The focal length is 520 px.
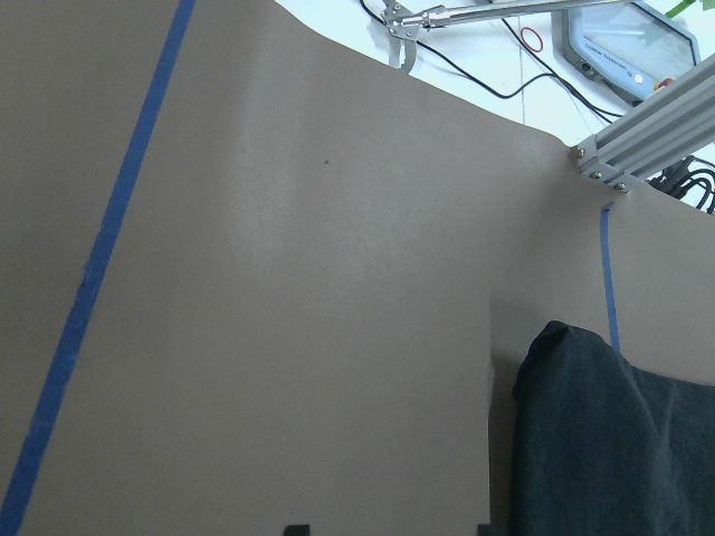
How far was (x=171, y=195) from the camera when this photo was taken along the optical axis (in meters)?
0.316

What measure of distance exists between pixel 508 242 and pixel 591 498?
0.198 meters

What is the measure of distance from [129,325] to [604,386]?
1.109ft

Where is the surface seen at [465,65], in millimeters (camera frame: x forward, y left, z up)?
(655, -135, 260)

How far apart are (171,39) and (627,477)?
1.476 feet

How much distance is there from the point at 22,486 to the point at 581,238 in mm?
445

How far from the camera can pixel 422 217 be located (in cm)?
39.9

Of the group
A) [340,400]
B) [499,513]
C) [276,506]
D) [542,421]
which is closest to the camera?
[276,506]

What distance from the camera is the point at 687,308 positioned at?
50.6 cm

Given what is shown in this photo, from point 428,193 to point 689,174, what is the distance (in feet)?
1.501

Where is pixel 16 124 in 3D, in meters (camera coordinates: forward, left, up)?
(0.291, 0.193, 0.083)

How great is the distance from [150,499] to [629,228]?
1.545 ft

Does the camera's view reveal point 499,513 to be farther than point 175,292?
Yes

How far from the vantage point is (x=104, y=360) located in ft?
0.886

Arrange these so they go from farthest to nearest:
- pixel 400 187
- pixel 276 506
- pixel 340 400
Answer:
pixel 400 187 > pixel 340 400 > pixel 276 506

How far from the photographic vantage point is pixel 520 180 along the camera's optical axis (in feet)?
1.512

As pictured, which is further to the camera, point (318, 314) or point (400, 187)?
point (400, 187)

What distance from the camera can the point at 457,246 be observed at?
0.404 m

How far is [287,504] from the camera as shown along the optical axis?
28.5cm

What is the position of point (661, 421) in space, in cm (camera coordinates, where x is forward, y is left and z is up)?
(43.1, -25.3, -12.5)

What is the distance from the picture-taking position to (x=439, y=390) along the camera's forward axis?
1.158 feet

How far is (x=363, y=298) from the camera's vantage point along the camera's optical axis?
35.1cm

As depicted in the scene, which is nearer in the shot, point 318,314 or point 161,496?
point 161,496
